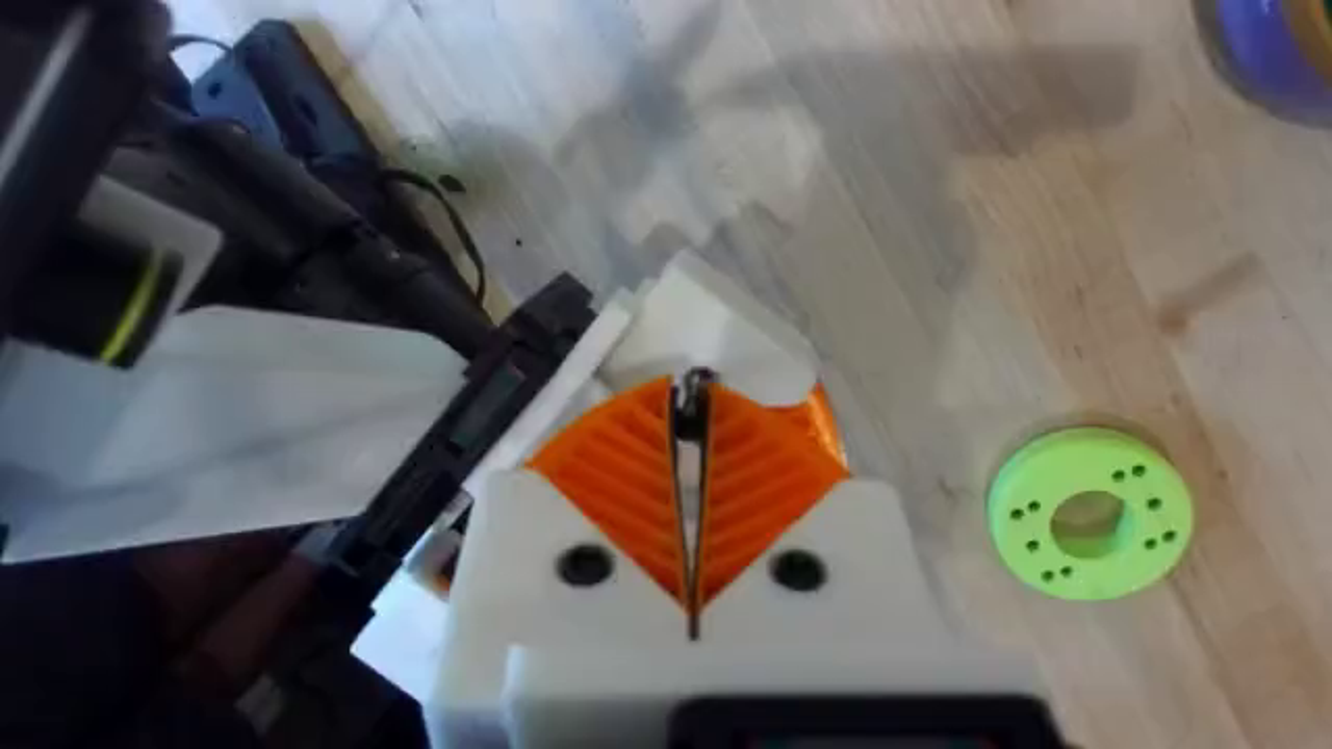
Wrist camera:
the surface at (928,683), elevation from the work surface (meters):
0.313
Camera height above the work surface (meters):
0.374
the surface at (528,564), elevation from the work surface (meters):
0.297
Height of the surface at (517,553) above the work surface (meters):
0.296
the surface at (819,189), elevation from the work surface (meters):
0.000
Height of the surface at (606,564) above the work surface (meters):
0.294
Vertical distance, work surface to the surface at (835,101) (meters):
0.000
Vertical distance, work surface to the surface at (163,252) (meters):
0.277
